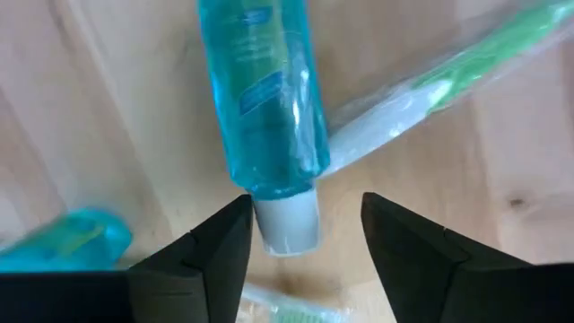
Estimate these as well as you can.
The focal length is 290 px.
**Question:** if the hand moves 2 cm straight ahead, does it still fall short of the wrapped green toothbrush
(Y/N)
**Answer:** N

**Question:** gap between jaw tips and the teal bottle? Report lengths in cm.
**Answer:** 4.3 cm

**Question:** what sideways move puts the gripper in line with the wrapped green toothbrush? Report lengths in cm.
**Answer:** 3.8 cm to the right

